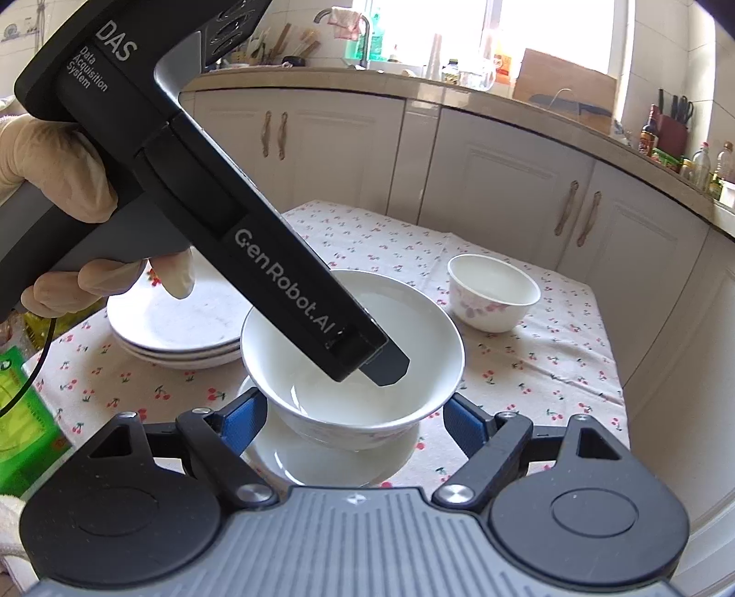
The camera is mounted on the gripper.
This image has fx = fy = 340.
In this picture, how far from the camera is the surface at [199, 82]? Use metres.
0.827
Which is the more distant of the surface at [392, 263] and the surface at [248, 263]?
surface at [392, 263]
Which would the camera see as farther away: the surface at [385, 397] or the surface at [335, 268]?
surface at [335, 268]
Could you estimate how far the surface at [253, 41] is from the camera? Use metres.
1.094
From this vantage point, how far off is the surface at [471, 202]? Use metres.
0.757
